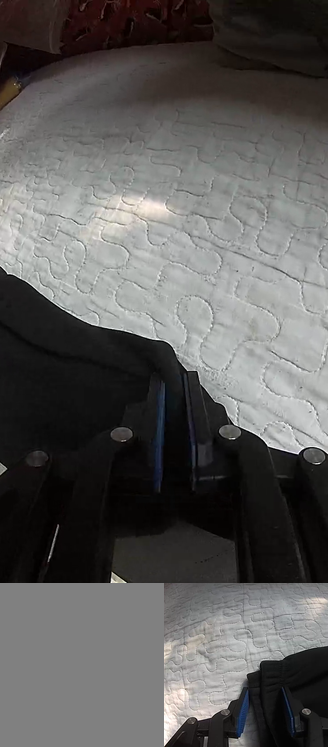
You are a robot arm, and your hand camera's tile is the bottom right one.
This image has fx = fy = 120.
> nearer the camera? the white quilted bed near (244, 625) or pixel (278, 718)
pixel (278, 718)
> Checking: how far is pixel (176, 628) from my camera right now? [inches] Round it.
7 inches
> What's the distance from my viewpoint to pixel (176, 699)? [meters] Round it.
0.15 meters
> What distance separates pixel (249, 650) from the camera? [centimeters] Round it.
14 centimeters
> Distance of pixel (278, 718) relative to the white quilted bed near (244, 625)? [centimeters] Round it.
12 centimeters
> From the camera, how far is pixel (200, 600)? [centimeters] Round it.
17 centimeters
